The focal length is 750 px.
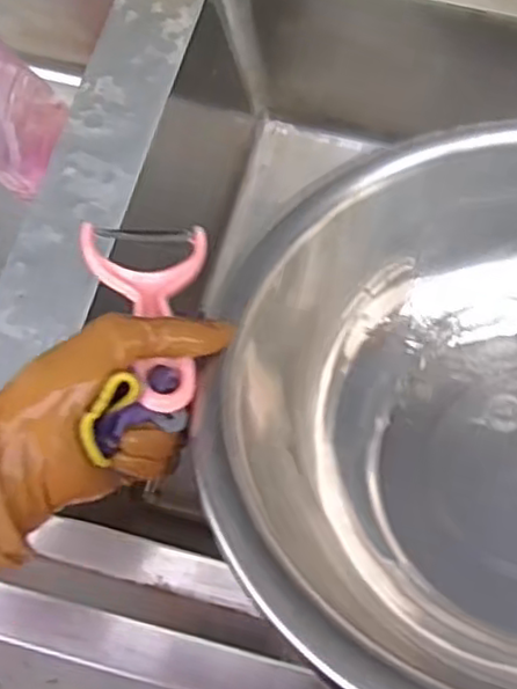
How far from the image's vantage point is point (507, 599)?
0.416 metres

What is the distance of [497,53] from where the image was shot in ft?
2.316

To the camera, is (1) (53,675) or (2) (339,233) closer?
(2) (339,233)

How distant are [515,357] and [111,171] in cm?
30.5

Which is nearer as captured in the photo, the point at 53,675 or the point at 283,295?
the point at 283,295

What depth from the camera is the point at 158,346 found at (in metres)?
0.356

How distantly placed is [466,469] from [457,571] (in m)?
0.059

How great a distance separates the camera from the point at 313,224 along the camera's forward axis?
43.1 cm

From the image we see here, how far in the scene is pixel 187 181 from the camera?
2.053 ft

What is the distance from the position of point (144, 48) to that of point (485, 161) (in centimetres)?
26.4

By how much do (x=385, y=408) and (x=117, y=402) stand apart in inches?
7.72

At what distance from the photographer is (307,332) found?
0.424 metres

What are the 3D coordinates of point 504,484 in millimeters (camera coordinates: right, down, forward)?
(148, 84, 443)

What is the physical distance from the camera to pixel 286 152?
2.540 ft

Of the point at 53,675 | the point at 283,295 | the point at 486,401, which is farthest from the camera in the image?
the point at 53,675

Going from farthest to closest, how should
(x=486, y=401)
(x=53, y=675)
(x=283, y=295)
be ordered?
(x=53, y=675), (x=486, y=401), (x=283, y=295)

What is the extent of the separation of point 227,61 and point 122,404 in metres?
0.411

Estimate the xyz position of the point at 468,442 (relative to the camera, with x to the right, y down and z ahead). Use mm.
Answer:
(130, 60, 456)

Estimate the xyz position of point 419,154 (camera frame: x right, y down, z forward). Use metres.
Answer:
(0.097, -0.115, 0.436)

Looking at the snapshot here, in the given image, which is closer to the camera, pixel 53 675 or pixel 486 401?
pixel 486 401

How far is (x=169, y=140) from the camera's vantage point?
56.3 cm

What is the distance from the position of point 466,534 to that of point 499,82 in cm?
48.6

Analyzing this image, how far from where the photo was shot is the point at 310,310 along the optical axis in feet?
1.398
